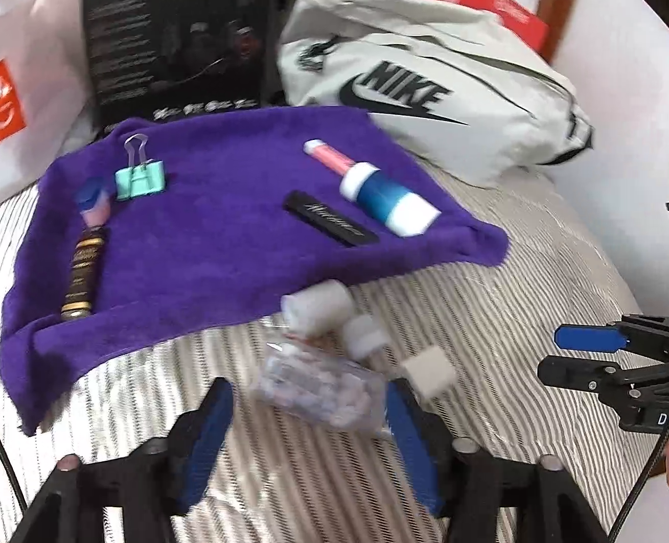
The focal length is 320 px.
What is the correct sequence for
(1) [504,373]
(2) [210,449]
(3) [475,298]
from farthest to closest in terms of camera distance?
(3) [475,298] > (1) [504,373] > (2) [210,449]

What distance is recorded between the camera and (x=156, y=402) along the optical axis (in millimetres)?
141

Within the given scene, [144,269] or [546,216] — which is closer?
[144,269]

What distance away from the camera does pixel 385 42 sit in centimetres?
29.0

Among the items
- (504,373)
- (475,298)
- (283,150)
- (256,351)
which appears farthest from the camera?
(283,150)

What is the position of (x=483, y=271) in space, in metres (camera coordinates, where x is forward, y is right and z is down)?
(0.254, 0.131, -0.003)

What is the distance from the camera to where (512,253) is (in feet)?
0.94

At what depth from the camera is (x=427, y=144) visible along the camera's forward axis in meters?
0.33

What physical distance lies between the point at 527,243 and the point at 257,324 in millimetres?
301

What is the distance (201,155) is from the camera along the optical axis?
27.1 centimetres

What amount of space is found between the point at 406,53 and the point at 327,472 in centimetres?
38.8

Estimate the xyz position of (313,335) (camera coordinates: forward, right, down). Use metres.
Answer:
(0.170, -0.012, 0.035)

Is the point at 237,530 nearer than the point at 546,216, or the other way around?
the point at 237,530

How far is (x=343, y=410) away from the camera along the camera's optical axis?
0.15m

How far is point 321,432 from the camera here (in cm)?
15.2

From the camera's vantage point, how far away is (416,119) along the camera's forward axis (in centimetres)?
30.9

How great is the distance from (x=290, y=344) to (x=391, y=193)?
0.14 metres

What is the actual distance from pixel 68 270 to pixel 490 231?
0.33m

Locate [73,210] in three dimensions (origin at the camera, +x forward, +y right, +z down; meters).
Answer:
(0.198, -0.221, -0.060)

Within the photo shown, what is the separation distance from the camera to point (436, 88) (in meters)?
0.28

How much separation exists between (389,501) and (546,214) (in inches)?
16.31

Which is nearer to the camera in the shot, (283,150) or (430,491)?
(430,491)

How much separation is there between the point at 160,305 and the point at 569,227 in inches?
20.05
